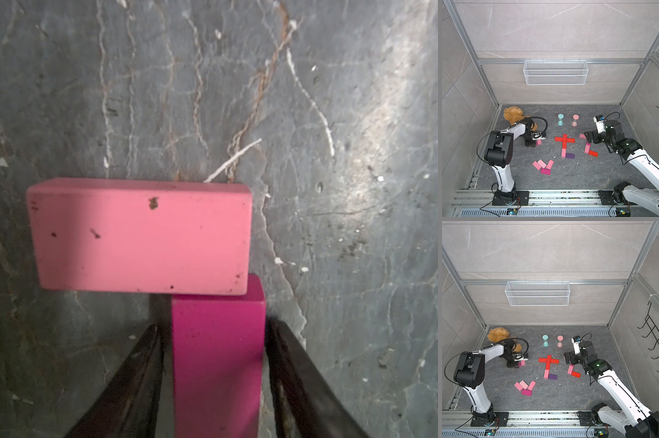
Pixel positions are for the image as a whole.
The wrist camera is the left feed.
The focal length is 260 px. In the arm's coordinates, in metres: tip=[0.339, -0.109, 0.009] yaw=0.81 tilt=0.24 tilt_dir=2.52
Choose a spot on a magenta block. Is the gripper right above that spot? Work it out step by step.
Magenta block: at (217, 356)
Going straight down, the gripper lands at: (216, 343)
Offset right in the image ~ 0.001 m
Offset up in the image ~ 0.008 m (measured parallel to the ground, though from here the point appears below the landing spot)
Image right, in the arm's axes = (cos(yaw), sin(yaw)) = (cos(0.81), sin(0.81)) = (0.689, 0.724)
Image up, in the arm's axes = (-sin(yaw), cos(yaw)) = (-0.724, 0.689)
Move = offset right * image right + offset up * image up = 0.001 * (0.689, 0.724) + 0.008 * (-0.724, 0.689) = (-0.005, 0.006) m
Target = tip + move = (0.339, -0.109) + (-0.005, 0.006) = (0.334, -0.103) m
Distance to move = sqrt((-0.005)**2 + 0.006**2) = 0.008 m
Lined up (within 0.02 m)? 0.008 < 0.02, so yes
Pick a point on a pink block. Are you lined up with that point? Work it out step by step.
Pink block: at (142, 235)
Going straight down, the gripper lands at: (216, 343)
Offset right in the image ~ -0.020 m
Offset up in the image ~ 0.044 m
Image right, in the arm's axes = (cos(yaw), sin(yaw)) = (cos(0.81), sin(0.81)) = (0.689, 0.724)
Image up, in the arm's axes = (-sin(yaw), cos(yaw)) = (-0.724, 0.689)
Move = offset right * image right + offset up * image up = -0.020 * (0.689, 0.724) + 0.044 * (-0.724, 0.689) = (-0.046, 0.016) m
Target = tip + move = (0.339, -0.109) + (-0.046, 0.016) = (0.293, -0.093) m
Distance to move = sqrt((-0.046)**2 + 0.016**2) = 0.049 m
Lined up (within 0.02 m)? 0.049 >= 0.02, so no
